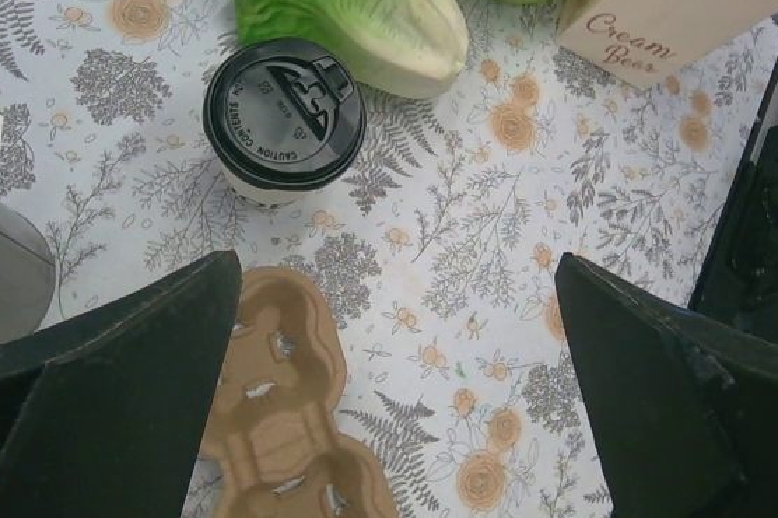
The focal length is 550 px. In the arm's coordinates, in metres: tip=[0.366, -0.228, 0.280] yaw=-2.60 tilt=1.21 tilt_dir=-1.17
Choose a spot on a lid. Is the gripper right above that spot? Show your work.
Lid: at (284, 107)
Spot straight below the gripper: (274, 331)
Offset right in the picture ≈ -0.018 m
Offset up in the picture ≈ 0.111 m
Picture right, in the arm's axes = (cos(yaw), sin(yaw)) = (cos(-2.60), sin(-2.60)) = (-0.857, -0.516)
Picture up, in the arm's axes = (-sin(yaw), cos(yaw)) = (0.516, -0.857)
Move = offset right × picture right + offset up × picture up = -0.018 × (-0.857, -0.516) + 0.111 × (0.516, -0.857) = (0.073, -0.086) m
Goal = tip + move = (0.366, -0.228) + (0.073, -0.086) = (0.439, -0.314) m
Distance to move = √(0.073² + (-0.086)²) = 0.113 m
Lined up (within 0.02 m)? 0.113 ≥ 0.02, so no
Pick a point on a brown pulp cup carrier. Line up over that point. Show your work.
Brown pulp cup carrier: at (297, 473)
Spot straight below the gripper: (274, 331)
Offset right in the picture ≈ 0.014 m
Offset up in the picture ≈ -0.084 m
Picture right, in the arm's axes = (cos(yaw), sin(yaw)) = (cos(-2.60), sin(-2.60)) = (-0.857, -0.516)
Picture up, in the arm's axes = (-sin(yaw), cos(yaw)) = (0.516, -0.857)
Move = offset right × picture right + offset up × picture up = 0.014 × (-0.857, -0.516) + (-0.084) × (0.516, -0.857) = (-0.055, 0.065) m
Goal = tip + move = (0.366, -0.228) + (-0.055, 0.065) = (0.311, -0.163) m
Distance to move = √((-0.055)² + 0.065²) = 0.085 m
Lined up before the move (within 0.02 m)? 0.085 ≥ 0.02, so no
